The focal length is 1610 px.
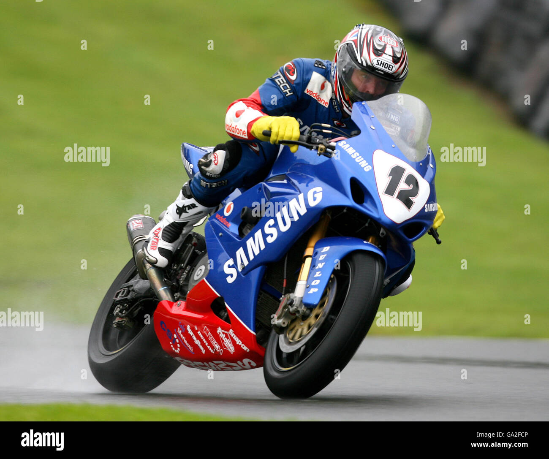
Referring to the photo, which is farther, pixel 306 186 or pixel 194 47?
pixel 194 47

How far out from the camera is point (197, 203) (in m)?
8.41

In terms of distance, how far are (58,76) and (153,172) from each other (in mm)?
9384

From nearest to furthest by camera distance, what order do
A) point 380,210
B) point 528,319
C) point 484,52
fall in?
point 380,210
point 528,319
point 484,52

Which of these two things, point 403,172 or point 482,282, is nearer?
point 403,172

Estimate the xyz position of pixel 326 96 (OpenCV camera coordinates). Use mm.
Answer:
(241, -620, 7480)

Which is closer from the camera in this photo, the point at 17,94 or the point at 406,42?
the point at 17,94

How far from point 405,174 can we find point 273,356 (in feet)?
3.07

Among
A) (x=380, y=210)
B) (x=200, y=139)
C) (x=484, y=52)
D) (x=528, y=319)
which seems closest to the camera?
(x=380, y=210)

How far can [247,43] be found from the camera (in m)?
28.2

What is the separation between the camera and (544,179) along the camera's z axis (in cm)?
2398

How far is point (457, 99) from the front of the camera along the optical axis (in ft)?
90.9

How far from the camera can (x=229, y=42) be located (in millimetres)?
28203

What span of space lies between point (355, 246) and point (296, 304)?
325 millimetres

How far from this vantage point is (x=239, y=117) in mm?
7250

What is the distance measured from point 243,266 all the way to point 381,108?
0.93 m

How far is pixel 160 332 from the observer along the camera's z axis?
8.04 metres

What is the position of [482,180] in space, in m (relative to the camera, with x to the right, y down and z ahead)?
(3.01, -0.70, 23.16)

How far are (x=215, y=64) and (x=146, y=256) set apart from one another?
18.8 meters

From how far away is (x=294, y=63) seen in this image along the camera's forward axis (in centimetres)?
746

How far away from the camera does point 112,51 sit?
26391mm

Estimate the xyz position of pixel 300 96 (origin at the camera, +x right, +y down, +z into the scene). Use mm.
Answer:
(119, -622, 7500)

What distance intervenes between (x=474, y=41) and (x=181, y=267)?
19.9 metres
